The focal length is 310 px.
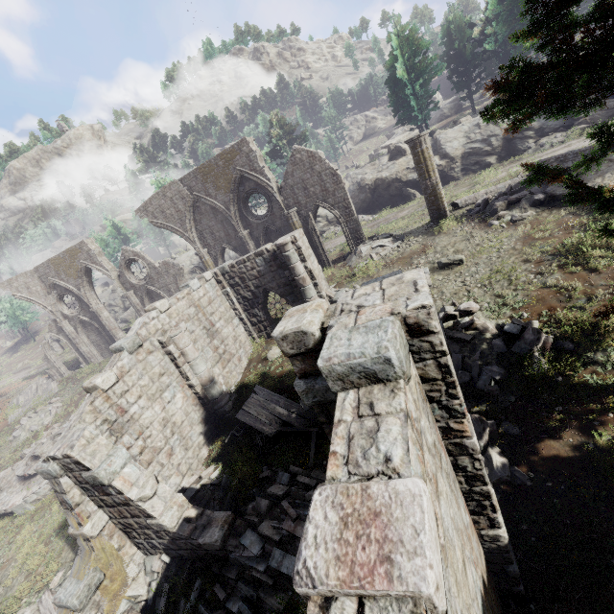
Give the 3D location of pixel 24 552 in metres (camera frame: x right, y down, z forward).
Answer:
(-11.80, 10.24, 12.82)

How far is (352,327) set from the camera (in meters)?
3.21

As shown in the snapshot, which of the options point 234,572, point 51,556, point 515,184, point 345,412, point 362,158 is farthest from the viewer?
point 362,158

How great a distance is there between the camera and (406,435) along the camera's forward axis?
7.34 feet

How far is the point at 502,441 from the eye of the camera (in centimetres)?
726

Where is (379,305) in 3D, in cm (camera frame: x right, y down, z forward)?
(91, -2, 384)

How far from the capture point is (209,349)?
46.3ft

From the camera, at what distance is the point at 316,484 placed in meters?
8.65

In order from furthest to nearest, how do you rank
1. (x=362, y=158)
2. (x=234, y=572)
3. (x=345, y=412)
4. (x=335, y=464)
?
(x=362, y=158) → (x=234, y=572) → (x=345, y=412) → (x=335, y=464)

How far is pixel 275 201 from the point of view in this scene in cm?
2028

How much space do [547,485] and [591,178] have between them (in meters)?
12.6

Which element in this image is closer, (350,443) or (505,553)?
(350,443)

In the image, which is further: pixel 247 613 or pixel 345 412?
pixel 247 613

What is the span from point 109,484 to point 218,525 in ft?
9.70

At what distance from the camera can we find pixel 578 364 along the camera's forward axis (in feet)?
25.9

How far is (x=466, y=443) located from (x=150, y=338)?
35.8 ft

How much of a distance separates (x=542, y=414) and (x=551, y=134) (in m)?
25.4

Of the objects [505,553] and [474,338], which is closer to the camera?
[505,553]

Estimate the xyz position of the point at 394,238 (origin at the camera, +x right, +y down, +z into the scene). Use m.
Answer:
(5.46, -4.27, 19.09)

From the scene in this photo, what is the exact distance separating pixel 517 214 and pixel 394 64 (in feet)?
83.6

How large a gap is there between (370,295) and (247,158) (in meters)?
18.2

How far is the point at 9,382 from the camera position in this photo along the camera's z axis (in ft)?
124

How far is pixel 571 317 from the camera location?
9008 millimetres
